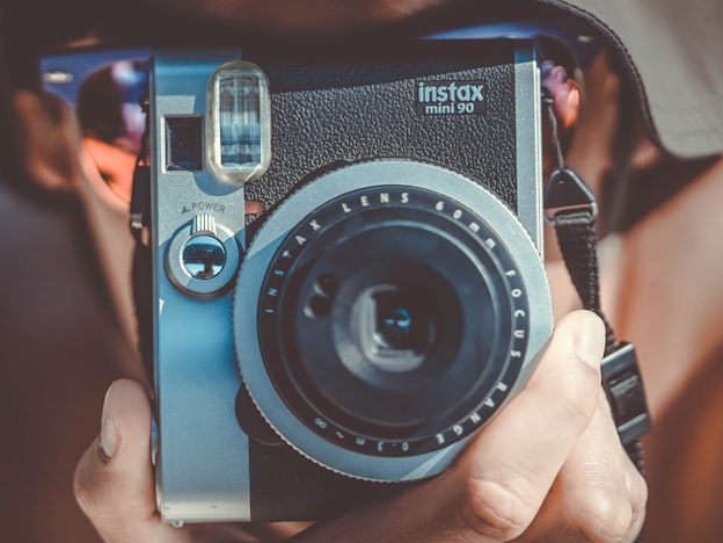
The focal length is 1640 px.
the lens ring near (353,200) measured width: 7 cm
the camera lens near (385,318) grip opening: 6 cm
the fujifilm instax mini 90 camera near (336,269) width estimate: 10 cm
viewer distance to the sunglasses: 42 cm
